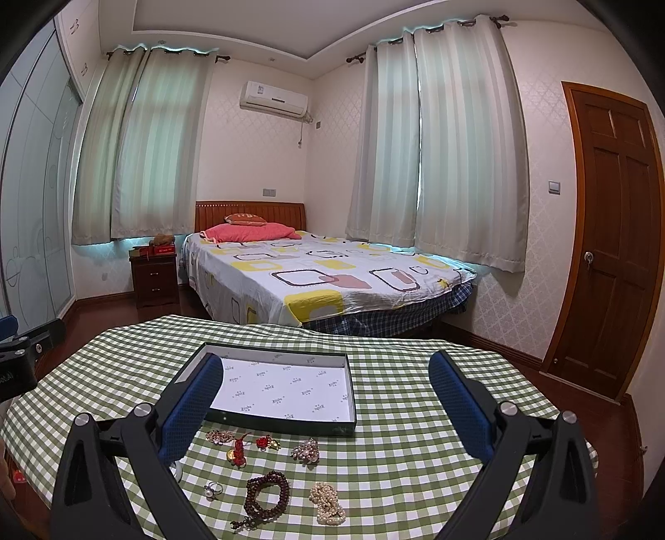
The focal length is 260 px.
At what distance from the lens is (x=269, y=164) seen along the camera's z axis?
2.713m

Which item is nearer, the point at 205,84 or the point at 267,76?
the point at 205,84

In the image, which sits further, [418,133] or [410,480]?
[418,133]

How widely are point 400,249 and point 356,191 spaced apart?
687 mm

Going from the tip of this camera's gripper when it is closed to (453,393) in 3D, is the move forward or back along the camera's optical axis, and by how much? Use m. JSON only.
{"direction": "back", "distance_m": 0.043}

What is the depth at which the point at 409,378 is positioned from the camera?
0.500 meters

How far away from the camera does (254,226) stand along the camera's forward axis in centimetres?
233.6

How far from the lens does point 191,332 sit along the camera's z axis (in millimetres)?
622

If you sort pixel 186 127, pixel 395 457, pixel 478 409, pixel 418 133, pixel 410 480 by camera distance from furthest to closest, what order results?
pixel 186 127, pixel 418 133, pixel 395 457, pixel 410 480, pixel 478 409

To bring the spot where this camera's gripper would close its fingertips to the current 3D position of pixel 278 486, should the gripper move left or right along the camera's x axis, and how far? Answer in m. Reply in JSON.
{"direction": "left", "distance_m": 0.058}

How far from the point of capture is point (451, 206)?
5.078 feet

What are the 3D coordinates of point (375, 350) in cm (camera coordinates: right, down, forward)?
(12.7, 15.8, 59.8)

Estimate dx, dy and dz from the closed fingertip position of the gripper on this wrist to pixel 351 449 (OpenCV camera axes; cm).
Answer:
(4.0, 20.5, 18.7)

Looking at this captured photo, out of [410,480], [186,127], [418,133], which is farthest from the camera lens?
[186,127]

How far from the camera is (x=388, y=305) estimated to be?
1.025 metres

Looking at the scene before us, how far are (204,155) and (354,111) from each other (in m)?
1.648

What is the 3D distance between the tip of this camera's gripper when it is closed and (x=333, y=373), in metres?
0.410

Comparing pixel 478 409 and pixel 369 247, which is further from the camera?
pixel 369 247

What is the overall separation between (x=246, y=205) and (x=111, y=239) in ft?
4.964

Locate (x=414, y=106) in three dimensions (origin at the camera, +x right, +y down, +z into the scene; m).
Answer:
(0.745, -1.468, 1.606)

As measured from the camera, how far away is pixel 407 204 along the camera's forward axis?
1.849 m

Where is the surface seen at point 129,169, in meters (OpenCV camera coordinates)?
(-1.811, -1.082, 1.666)

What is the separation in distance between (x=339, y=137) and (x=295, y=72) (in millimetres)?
1236

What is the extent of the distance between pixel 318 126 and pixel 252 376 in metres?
3.102

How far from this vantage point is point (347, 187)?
2.484 m

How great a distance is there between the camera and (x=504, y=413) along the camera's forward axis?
0.200 ft

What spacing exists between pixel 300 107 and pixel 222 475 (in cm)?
336.9
